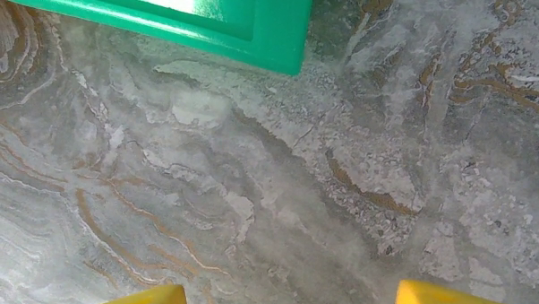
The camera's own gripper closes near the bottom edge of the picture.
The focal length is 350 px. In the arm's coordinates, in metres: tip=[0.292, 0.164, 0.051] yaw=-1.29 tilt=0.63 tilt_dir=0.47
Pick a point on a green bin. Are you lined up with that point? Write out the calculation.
Green bin: pixel (224, 14)
Where the gripper would land if lowered vertically: (304, 280)
Error right in the image ≈ -0.019 m
Error up in the image ≈ 0.082 m
Image right, in the arm's axes = (cos(yaw), sin(yaw)) = (cos(-1.29), sin(-1.29)) = (0.277, -0.961)
Image up, in the arm's axes = (-sin(yaw), cos(yaw)) = (0.961, 0.277)
Move = error right × image right + error up × image up = -0.019 × (0.277, -0.961) + 0.082 × (0.961, 0.277) = (0.074, 0.041) m
Goal = tip + move = (0.292, 0.164) + (0.074, 0.041) = (0.366, 0.205) m
Length of the move = √(0.074² + 0.041²) = 0.085 m
Lined up (within 0.02 m)? 0.085 ≥ 0.02, so no
